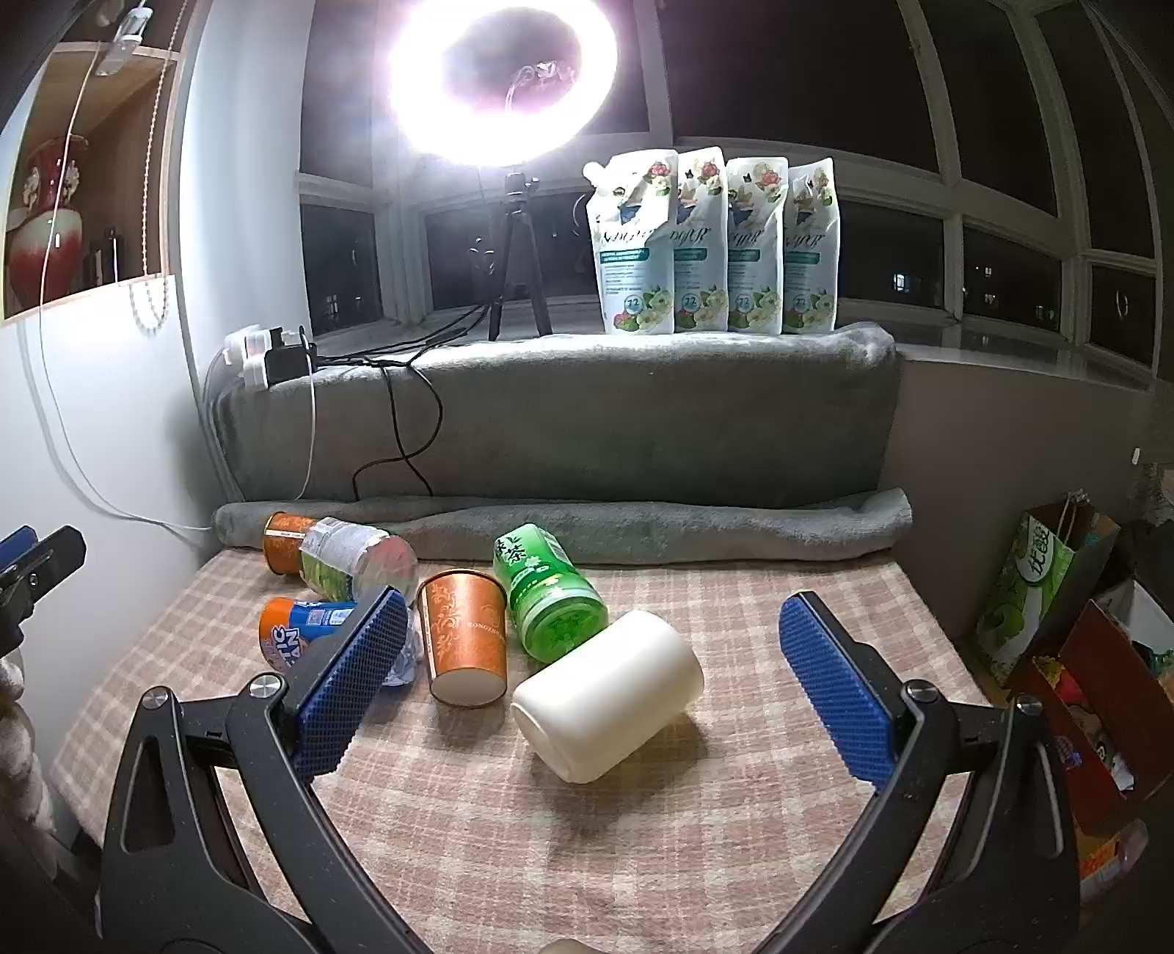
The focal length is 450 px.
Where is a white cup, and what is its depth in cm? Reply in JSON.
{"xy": [596, 704], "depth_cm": 20.8}
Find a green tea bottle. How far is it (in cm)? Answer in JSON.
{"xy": [556, 610], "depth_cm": 29.0}
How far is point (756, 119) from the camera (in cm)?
85.9
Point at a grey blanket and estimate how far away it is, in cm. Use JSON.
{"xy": [442, 528], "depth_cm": 43.2}
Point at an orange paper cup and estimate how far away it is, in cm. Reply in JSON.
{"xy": [462, 604], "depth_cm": 29.1}
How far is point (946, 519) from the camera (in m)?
0.42
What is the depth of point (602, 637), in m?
0.25
